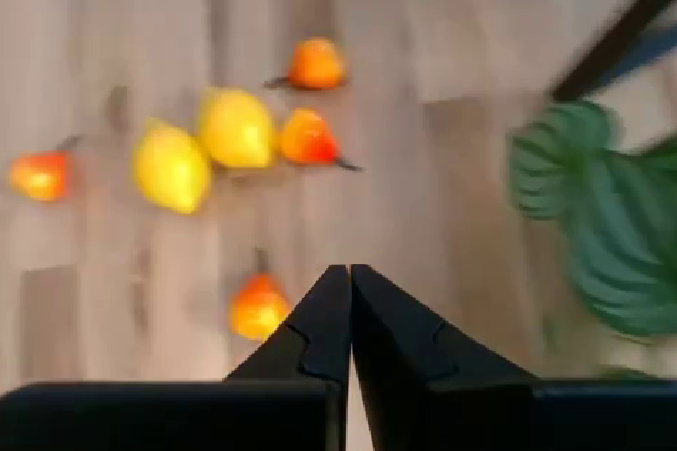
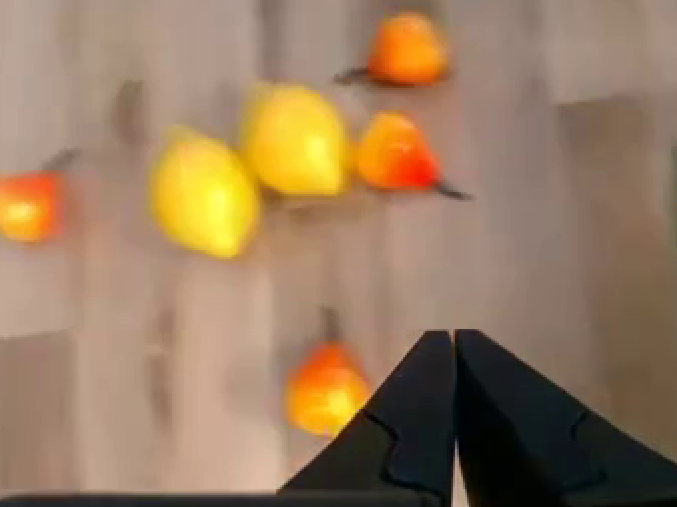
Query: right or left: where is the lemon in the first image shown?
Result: left
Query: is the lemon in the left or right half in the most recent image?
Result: left
